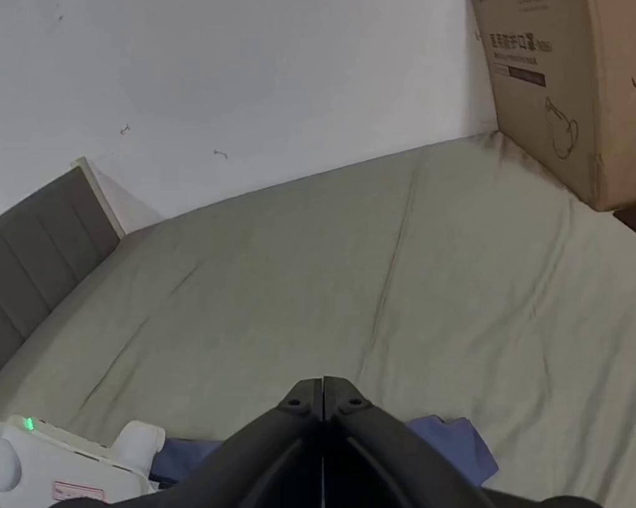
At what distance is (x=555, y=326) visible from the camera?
0.368 m

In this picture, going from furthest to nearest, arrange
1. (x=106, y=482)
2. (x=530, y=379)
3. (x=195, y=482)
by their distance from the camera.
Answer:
1. (x=530, y=379)
2. (x=106, y=482)
3. (x=195, y=482)

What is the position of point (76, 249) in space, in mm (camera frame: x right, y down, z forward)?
(-891, -9, 1109)

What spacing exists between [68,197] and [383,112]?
1.175 meters

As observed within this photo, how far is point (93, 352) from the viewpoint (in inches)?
25.58

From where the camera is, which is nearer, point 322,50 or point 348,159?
point 322,50

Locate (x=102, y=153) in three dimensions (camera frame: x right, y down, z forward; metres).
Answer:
(-0.865, -0.396, 1.212)

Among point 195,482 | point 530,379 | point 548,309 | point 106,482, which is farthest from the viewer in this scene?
point 548,309

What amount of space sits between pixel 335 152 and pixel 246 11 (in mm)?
547

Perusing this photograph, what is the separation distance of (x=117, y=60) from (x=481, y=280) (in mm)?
1313

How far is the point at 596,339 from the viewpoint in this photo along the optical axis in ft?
1.069

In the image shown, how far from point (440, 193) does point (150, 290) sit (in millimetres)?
730

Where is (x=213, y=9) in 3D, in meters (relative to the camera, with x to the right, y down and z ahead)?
(-0.334, -0.767, 0.906)

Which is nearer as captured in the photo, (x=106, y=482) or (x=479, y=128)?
(x=106, y=482)

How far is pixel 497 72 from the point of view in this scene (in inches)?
33.39

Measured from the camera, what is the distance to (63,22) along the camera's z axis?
916mm

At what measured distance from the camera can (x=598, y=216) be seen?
497 mm

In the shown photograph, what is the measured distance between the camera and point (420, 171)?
0.897 metres

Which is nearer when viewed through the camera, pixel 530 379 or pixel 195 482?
pixel 195 482

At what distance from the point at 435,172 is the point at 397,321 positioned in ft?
1.726

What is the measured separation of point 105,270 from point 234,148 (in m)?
0.614

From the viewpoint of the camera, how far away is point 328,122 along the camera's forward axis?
3.555ft

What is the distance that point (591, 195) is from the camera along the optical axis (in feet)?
1.718
